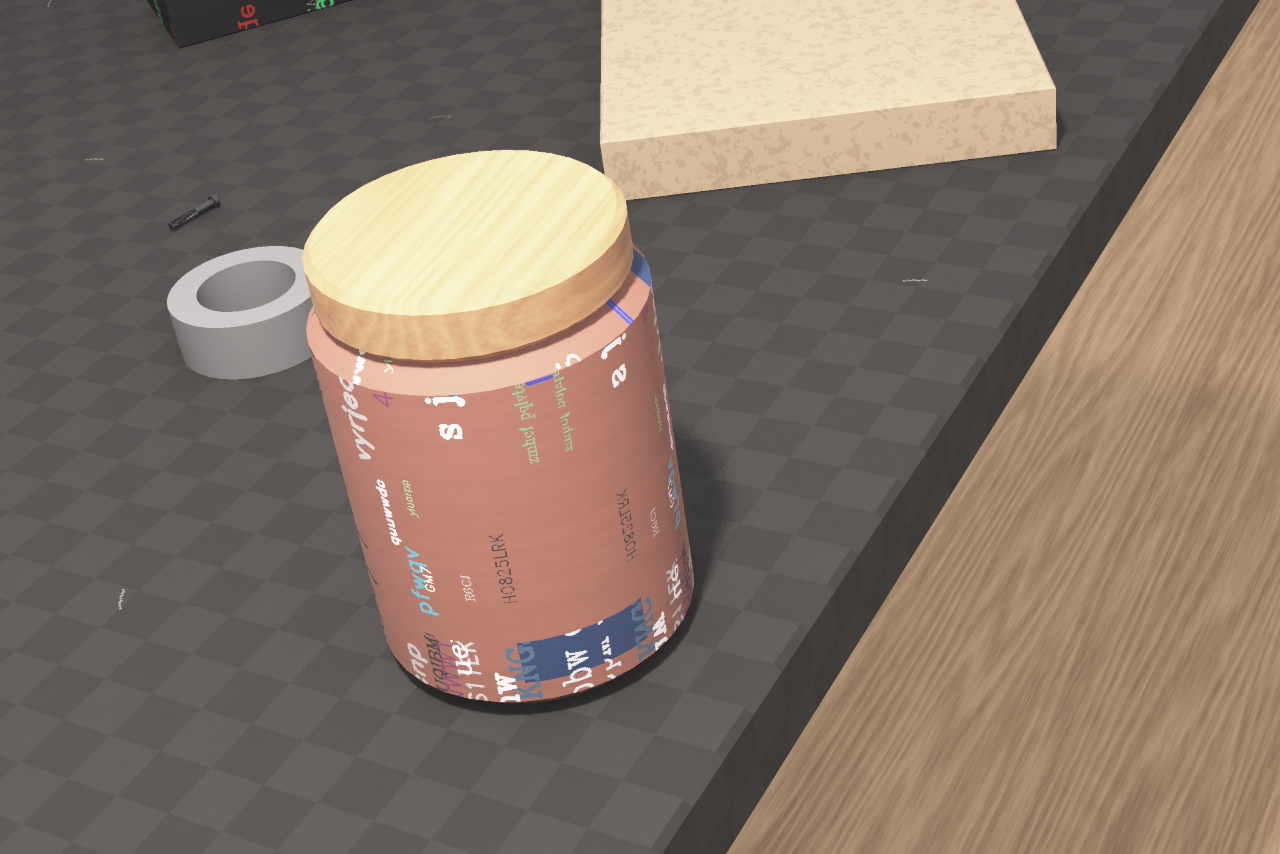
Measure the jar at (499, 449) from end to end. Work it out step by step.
Real size ≈ 12.9 cm
Edges: (457, 155), (535, 701)
Size in pixels = √((535 − 457)² + (701 − 155)²) = 552 px
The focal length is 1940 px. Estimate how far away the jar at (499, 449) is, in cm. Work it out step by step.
Depth = focal length × real size / size in pixels = 1940 × 12.9 / 552 = 45.3 cm
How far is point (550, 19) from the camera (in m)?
0.818
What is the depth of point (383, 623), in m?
0.475
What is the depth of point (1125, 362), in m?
2.229
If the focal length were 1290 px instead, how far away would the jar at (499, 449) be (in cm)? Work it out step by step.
Depth = focal length × real size / size in pixels = 1290 × 12.9 / 552 = 30.1 cm
